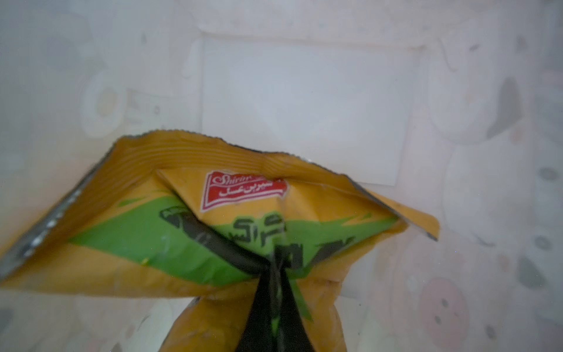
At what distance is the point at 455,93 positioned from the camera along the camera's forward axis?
0.09 meters

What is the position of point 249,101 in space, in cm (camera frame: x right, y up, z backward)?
(-1.3, 3.3, -10.7)

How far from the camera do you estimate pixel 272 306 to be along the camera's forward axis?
71 millimetres

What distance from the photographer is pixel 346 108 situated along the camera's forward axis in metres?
0.10

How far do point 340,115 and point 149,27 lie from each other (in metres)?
0.11

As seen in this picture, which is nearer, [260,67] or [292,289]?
[292,289]

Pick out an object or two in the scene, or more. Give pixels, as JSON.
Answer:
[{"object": "red label", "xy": [243, 188]}, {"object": "yellow-orange packet", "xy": [137, 243]}]

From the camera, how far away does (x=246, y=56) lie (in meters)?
0.10

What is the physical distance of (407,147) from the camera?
0.10 meters

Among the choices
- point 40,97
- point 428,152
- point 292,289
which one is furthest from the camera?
point 40,97

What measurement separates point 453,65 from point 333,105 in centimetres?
5.5

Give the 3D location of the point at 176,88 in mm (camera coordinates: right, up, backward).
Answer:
(-54, 41, -110)

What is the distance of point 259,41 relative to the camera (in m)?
0.10

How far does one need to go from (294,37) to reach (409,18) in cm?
5.3

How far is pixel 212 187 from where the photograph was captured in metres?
0.08

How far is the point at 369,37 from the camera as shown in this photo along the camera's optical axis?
0.309 ft

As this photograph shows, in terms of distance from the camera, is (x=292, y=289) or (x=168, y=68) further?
(x=168, y=68)

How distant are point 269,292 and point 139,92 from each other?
0.12 metres
